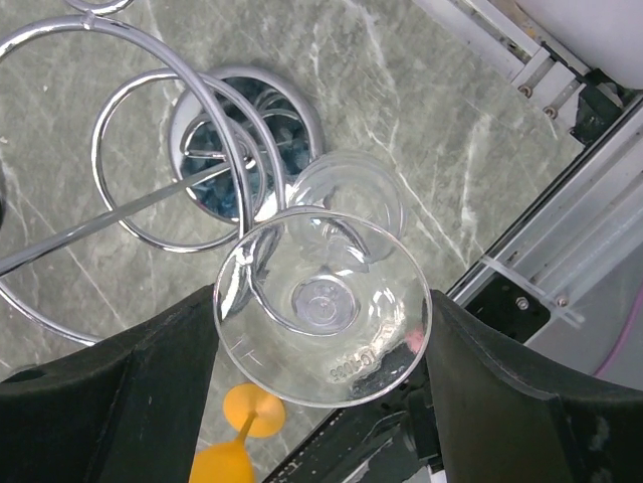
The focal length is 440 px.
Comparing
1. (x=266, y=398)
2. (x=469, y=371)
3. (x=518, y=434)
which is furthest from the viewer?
(x=266, y=398)

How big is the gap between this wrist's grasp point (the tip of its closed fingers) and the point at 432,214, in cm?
28.2

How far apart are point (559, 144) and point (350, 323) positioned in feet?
1.046

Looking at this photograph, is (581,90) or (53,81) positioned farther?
(53,81)

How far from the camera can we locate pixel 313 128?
389mm

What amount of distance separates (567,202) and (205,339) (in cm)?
36.9

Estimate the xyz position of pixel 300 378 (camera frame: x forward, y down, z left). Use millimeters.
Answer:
(144, 45, 7)

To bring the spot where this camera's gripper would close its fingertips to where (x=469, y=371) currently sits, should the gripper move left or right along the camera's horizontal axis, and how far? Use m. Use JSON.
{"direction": "right", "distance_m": 0.031}

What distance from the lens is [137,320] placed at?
0.499 metres

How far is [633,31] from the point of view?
295 millimetres

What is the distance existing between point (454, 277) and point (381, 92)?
0.617ft

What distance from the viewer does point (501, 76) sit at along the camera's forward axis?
14.33 inches

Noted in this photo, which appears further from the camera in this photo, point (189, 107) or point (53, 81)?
point (53, 81)

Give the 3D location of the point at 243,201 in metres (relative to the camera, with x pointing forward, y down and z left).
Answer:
(0.162, -0.015, 0.029)

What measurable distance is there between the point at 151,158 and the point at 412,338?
374 millimetres

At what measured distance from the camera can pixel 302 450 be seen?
518 mm

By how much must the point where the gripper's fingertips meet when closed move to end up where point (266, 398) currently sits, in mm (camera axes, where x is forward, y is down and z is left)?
(349, 161, 62)

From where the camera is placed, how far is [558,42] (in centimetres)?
36.8

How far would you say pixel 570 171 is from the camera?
1.233 feet

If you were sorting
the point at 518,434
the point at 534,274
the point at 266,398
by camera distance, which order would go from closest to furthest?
the point at 518,434 → the point at 534,274 → the point at 266,398

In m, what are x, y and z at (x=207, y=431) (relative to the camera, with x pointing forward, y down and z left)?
(0.534, 0.230, 0.138)

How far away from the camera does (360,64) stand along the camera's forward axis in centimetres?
37.9

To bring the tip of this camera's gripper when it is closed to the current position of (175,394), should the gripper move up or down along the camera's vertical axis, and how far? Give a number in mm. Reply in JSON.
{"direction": "down", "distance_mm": 18}

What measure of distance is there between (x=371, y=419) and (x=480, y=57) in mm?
383

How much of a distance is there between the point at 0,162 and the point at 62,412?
0.514 meters

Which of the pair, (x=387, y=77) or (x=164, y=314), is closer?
(x=164, y=314)

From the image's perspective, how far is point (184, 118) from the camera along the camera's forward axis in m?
0.394
